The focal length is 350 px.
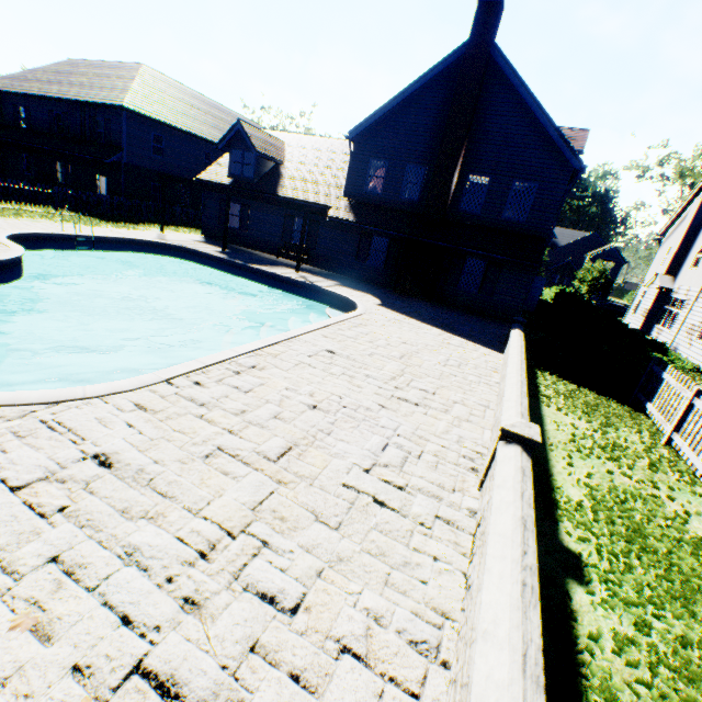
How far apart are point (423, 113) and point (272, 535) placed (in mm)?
18822

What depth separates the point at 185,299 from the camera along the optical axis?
17922mm

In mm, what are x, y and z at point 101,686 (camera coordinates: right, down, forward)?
(-1472, 1977, 2070)

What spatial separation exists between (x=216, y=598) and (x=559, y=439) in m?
6.26

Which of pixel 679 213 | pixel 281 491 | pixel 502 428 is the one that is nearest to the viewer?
pixel 281 491

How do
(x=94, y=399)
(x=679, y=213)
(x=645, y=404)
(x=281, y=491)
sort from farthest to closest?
(x=679, y=213) → (x=645, y=404) → (x=94, y=399) → (x=281, y=491)

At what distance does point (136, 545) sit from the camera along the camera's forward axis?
9.52 ft

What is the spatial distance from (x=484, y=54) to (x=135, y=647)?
1988cm

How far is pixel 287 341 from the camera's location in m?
8.12

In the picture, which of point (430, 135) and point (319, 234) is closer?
point (430, 135)

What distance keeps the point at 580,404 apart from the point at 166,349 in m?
12.6

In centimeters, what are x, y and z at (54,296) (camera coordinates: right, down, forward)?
(-1230, -225, 1455)

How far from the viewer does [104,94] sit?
25359mm

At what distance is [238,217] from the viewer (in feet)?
73.5

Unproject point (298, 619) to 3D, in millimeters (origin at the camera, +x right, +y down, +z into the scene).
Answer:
(-391, 2015, 2637)

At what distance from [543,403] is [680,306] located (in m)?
20.3

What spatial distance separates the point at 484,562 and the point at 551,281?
2981 inches

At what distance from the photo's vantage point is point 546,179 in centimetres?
1500

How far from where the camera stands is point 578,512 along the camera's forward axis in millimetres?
4547

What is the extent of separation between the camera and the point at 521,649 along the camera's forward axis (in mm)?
1941

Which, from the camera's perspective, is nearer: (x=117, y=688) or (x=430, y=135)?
(x=117, y=688)

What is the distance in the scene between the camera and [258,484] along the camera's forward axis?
12.5 feet

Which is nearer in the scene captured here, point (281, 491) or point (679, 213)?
point (281, 491)
